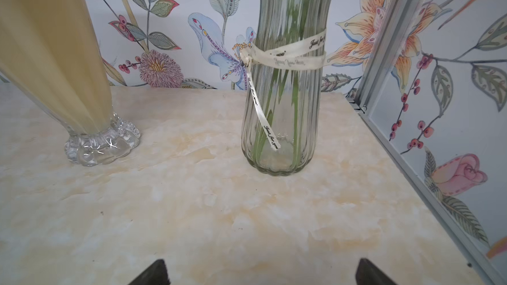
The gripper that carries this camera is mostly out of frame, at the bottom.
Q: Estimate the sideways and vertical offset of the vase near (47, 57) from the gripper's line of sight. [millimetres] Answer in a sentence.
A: That's 199 millimeters left and 91 millimeters up.
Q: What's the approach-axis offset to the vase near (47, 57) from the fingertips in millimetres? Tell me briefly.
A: Still 135 millimeters.
